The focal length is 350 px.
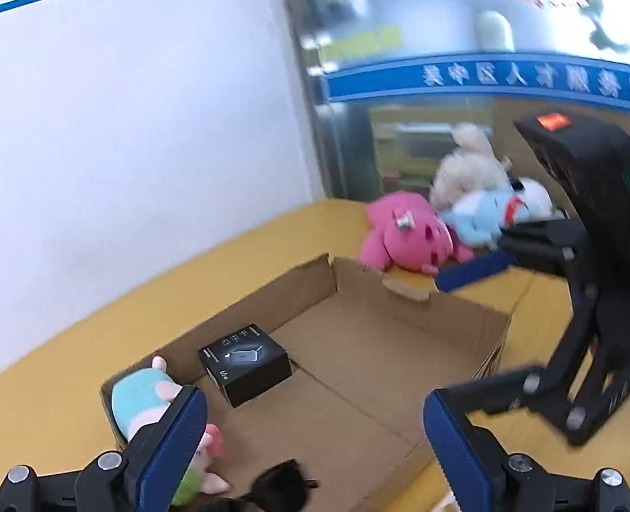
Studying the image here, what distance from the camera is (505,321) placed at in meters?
0.356

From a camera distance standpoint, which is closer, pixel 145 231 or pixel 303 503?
pixel 303 503

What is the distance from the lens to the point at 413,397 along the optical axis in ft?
1.199

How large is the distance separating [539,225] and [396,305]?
321 mm

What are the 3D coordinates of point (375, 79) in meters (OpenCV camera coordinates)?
(0.169, -0.505, 0.883)

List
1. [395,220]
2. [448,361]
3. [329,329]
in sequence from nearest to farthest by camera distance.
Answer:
[448,361] < [329,329] < [395,220]

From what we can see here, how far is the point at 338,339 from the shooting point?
484 mm

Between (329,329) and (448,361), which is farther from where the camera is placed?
(329,329)

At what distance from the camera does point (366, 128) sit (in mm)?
999

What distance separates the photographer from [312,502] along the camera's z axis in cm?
26.7

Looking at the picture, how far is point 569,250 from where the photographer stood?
15.0 cm

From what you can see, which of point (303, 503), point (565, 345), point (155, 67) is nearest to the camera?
point (565, 345)

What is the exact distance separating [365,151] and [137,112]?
672mm

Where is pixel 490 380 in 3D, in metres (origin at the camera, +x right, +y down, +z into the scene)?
(0.076, 0.051, 0.127)

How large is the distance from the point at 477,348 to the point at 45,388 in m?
0.758

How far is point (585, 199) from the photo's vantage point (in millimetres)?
96

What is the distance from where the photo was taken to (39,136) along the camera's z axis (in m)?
0.557

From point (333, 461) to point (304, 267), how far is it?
0.317 metres

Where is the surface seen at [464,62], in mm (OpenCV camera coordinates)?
(349, -470, 674)

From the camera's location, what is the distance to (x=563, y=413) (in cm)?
10.0

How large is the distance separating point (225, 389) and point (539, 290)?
51.9 cm

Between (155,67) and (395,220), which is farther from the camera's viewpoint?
(155,67)

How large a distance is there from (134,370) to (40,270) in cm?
48.2
